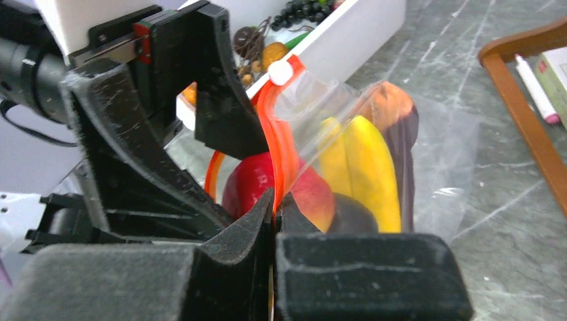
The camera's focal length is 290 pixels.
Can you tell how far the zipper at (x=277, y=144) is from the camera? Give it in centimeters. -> 14.2 centimeters
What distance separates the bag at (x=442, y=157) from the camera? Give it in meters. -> 0.372 meters
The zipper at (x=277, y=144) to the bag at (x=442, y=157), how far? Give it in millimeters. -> 307 millimeters
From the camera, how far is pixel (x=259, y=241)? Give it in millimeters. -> 83 millimeters
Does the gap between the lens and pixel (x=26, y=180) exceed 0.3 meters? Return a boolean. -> true
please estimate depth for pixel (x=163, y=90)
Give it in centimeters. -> 16.4 centimeters
